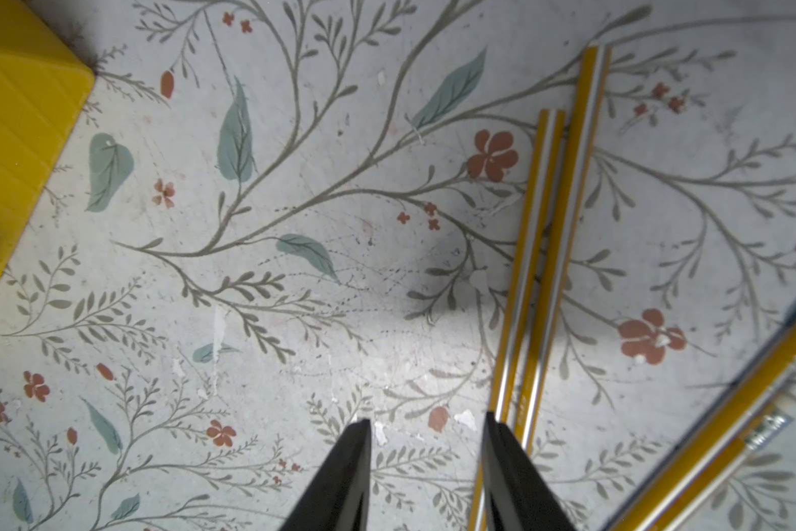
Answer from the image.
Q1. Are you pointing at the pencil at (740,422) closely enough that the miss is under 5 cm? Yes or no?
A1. no

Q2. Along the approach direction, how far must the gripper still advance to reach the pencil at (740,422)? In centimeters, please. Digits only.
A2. 1

